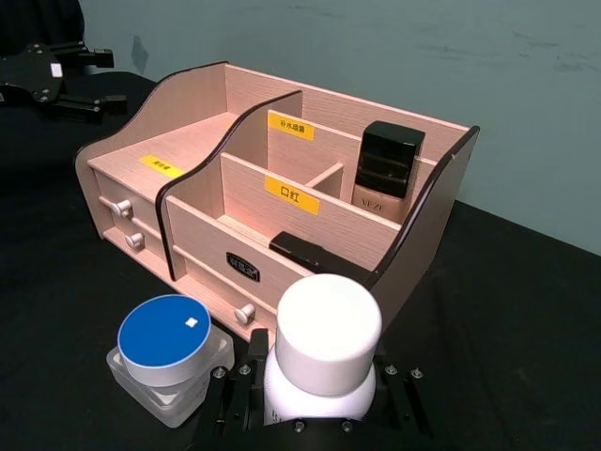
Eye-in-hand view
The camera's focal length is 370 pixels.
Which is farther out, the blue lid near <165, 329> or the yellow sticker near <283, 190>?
The yellow sticker.
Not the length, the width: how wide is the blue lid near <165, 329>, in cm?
Around 5 cm.
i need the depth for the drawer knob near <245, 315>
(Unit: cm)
Around 27 cm.
